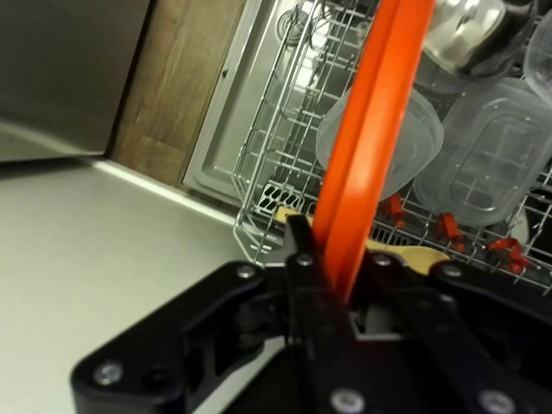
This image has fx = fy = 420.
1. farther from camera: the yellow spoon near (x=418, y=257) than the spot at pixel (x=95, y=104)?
No.
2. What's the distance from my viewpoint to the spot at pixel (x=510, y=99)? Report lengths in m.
It's roughly 0.591 m from the lens.
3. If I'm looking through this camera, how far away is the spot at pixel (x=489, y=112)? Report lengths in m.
That's 0.600 m.
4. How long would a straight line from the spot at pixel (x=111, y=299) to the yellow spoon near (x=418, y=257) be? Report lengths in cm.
roughly 48.2 cm
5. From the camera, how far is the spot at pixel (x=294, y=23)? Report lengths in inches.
Estimated at 39.1 in.
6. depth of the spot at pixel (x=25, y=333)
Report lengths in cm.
About 44.3 cm from the camera.
